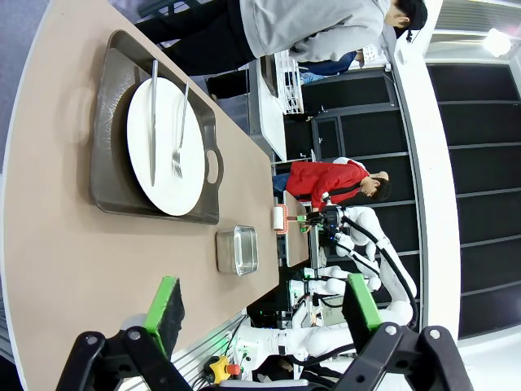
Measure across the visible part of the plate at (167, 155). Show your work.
Physical span ≈ 22.0 cm
Edge pixels: (156, 95), (178, 215)
Span in the image = √((178 - 156)² + (215 - 95)²) = 122 px
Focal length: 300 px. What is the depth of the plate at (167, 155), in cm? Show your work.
Depth = focal length × physical span / span in the image = 300 × 22.0 / 122 = 54.1 cm
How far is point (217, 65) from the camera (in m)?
1.210
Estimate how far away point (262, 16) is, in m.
1.022
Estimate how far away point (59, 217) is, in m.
0.295
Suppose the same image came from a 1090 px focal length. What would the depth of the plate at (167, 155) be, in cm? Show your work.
Depth = focal length × physical span / span in the image = 1090 × 22.0 / 122 = 196.6 cm
